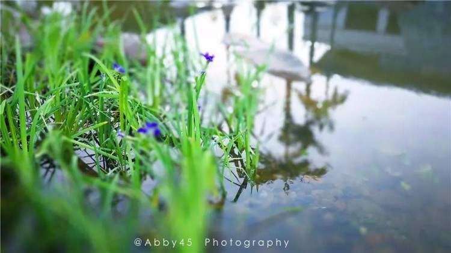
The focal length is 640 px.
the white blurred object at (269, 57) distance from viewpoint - 4.62 m.
